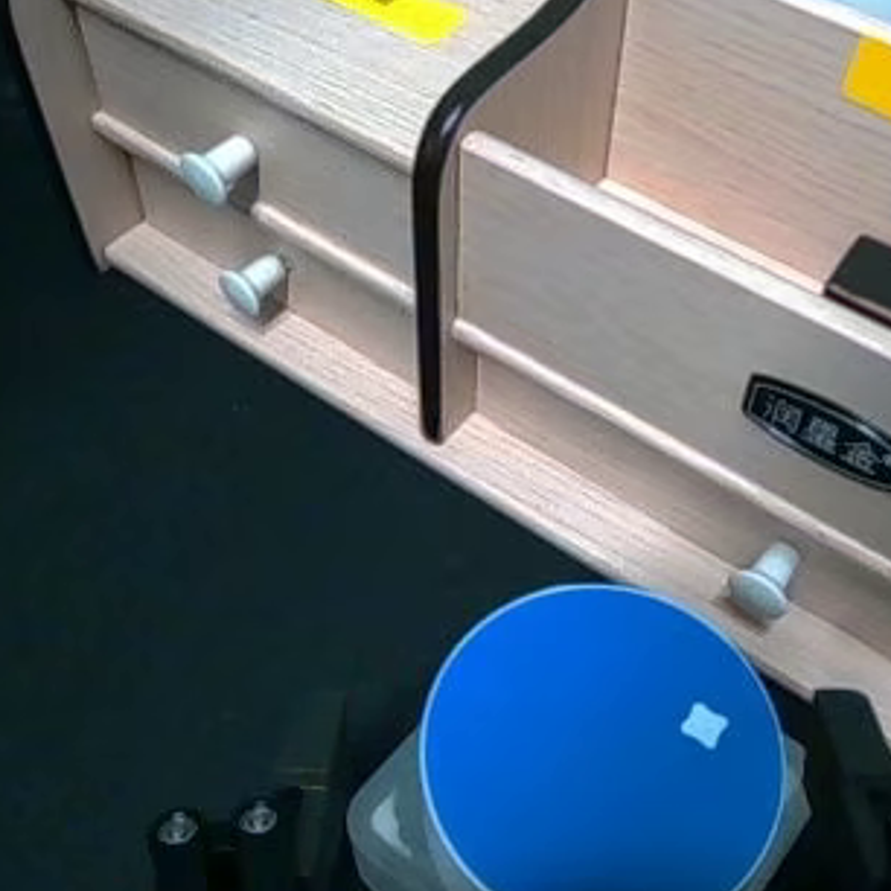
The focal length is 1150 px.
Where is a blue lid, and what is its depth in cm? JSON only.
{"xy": [601, 729], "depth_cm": 17.0}
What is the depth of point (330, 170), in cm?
23.0
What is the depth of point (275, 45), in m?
0.23
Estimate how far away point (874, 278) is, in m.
0.22
